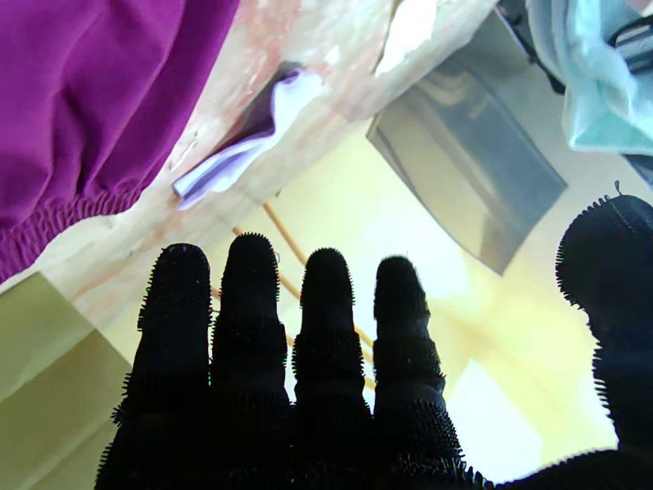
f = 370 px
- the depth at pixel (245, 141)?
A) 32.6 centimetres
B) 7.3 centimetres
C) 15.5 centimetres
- A)
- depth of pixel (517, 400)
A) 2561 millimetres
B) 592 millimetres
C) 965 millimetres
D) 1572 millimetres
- B)
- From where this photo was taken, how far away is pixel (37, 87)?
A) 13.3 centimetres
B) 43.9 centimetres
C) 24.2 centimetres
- A)
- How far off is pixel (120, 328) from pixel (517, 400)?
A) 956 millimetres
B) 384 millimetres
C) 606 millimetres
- C)
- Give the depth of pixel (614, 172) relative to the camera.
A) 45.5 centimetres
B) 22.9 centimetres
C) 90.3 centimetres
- C)
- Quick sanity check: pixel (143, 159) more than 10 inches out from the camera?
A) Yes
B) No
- B)
